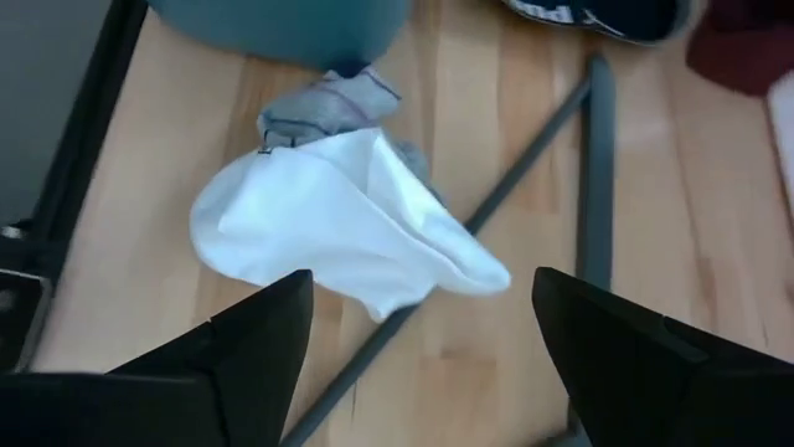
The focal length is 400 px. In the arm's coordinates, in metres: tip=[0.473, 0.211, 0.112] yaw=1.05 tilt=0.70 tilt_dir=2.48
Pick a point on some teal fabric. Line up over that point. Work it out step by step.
Teal fabric: at (329, 35)
Going straight down, the gripper lands at: (390, 327)
Error right in the image ≈ -0.040 m
Error up in the image ≈ 0.149 m
Image right, in the arm's axes = (cos(yaw), sin(yaw)) = (cos(1.05), sin(1.05)) = (0.498, 0.867)
Image up, in the arm's axes = (-sin(yaw), cos(yaw)) = (-0.867, 0.498)
Move = error right * image right + error up * image up = -0.040 * (0.498, 0.867) + 0.149 * (-0.867, 0.498) = (-0.149, 0.040) m
New position = tip + move = (0.473, 0.211) + (-0.149, 0.040) = (0.324, 0.251) m
Distance to move = sqrt((-0.149)^2 + 0.040^2) = 0.154 m
Lined up before the move (within 0.02 m)? 0.154 >= 0.02, so no
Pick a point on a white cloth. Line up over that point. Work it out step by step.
White cloth: at (320, 206)
Going straight down, the gripper lands at: (390, 327)
Error right in the image ≈ -0.038 m
Error up in the image ≈ 0.053 m
Image right, in the arm's axes = (cos(yaw), sin(yaw)) = (cos(1.05), sin(1.05)) = (0.498, 0.867)
Image up, in the arm's axes = (-sin(yaw), cos(yaw)) = (-0.867, 0.498)
Move = error right * image right + error up * image up = -0.038 * (0.498, 0.867) + 0.053 * (-0.867, 0.498) = (-0.065, -0.007) m
New position = tip + move = (0.473, 0.211) + (-0.065, -0.007) = (0.408, 0.204) m
Distance to move = sqrt((-0.065)^2 + (-0.007)^2) = 0.065 m
Lined up before the move (within 0.02 m)? 0.065 >= 0.02, so no
